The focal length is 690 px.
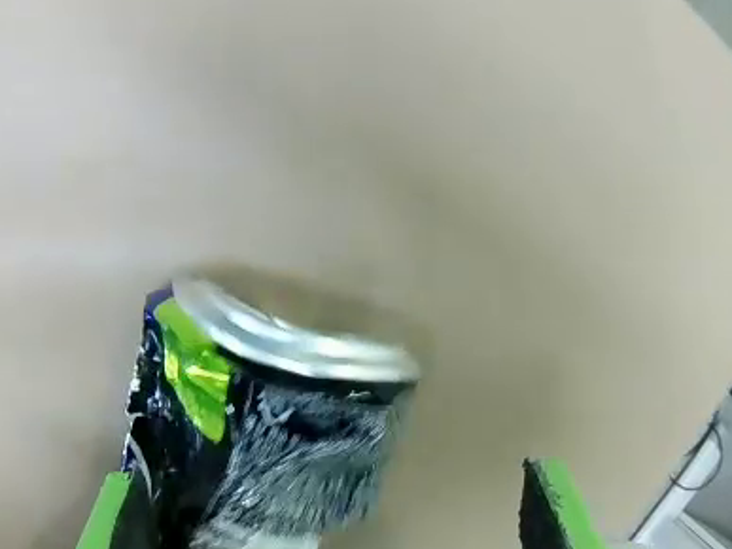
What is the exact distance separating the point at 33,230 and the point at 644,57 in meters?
0.175

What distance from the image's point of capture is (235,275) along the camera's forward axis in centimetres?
17.2

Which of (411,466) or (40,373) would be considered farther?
(411,466)

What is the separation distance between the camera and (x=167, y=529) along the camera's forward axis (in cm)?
14.9

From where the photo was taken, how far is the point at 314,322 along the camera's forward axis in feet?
0.583

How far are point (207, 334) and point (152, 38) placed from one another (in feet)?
0.247

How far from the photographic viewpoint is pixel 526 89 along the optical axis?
0.584 feet

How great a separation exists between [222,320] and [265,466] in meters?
0.034

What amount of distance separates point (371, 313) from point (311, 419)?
44 millimetres

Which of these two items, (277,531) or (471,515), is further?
(471,515)

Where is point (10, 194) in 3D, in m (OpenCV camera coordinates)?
(-0.090, -0.021, 0.157)

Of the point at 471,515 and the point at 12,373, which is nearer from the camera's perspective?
the point at 12,373

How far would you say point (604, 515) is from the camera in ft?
0.682

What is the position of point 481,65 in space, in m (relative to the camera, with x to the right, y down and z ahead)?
(0.031, -0.055, 0.174)

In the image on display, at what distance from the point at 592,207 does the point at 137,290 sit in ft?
0.415

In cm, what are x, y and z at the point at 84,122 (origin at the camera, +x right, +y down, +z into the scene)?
(-6.9, -3.9, 15.7)

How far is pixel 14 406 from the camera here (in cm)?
16.6

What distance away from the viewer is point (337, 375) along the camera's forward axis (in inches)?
5.61

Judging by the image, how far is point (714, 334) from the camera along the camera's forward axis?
0.204 metres

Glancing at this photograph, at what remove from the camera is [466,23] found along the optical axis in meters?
0.172

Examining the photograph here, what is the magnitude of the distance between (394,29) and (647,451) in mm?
152
